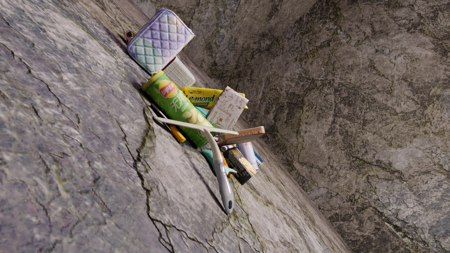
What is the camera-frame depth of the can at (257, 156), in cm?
118.4
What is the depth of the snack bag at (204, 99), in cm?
114.4
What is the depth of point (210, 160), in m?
0.827
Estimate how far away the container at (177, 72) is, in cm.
120.4
